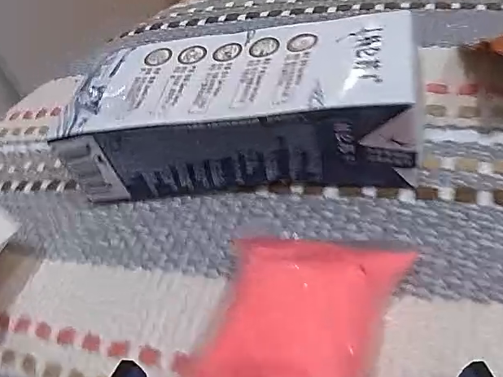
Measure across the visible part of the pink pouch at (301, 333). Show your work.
Real size: about 3.9 cm
Edges: (227, 304), (373, 361)
Size in the image = sqrt((373 - 227)^2 + (361 - 304)^2) = 157 px
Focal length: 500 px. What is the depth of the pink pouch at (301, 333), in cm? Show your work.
Distance from the camera = focal length * real size / size in the image = 500 * 3.9 / 157 = 12.4 cm
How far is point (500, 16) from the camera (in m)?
0.211
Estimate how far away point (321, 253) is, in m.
0.133
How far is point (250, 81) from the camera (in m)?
0.153
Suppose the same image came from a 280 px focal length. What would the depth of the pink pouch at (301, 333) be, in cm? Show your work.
Distance from the camera = focal length * real size / size in the image = 280 * 3.9 / 157 = 7.0 cm
